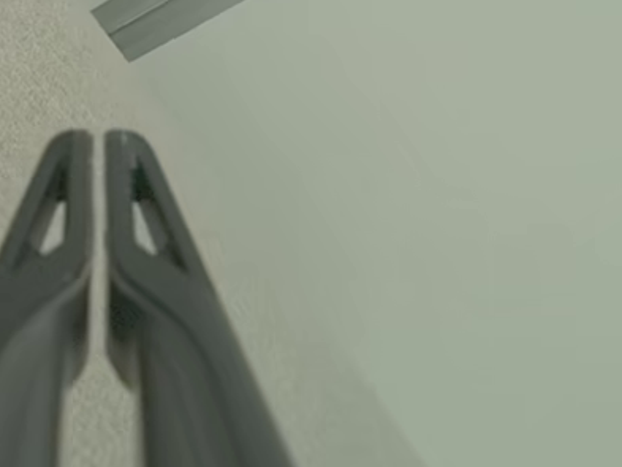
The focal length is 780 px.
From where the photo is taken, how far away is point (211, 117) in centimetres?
86.0

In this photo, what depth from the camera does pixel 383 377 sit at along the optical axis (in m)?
1.16

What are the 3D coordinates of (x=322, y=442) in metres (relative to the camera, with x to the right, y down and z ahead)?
(0.004, 0.115, 0.473)

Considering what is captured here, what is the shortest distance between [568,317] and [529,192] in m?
0.22

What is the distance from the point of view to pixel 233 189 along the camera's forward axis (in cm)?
92.9

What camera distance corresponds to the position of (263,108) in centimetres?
86.1

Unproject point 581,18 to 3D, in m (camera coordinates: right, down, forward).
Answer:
(0.256, -0.212, 0.827)

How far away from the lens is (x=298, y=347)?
50.3cm

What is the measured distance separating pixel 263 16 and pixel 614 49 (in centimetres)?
34.3

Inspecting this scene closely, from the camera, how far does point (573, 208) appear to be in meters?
0.99

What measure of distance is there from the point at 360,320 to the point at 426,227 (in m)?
0.17

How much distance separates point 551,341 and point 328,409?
68.5cm

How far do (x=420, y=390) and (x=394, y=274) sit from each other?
0.23 metres

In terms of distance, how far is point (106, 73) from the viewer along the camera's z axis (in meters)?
0.40

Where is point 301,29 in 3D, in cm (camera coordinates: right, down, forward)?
(-0.5, -20.8, 80.3)

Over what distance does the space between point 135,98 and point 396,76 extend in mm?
468

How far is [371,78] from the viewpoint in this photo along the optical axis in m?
0.85

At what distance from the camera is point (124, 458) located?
0.28 meters
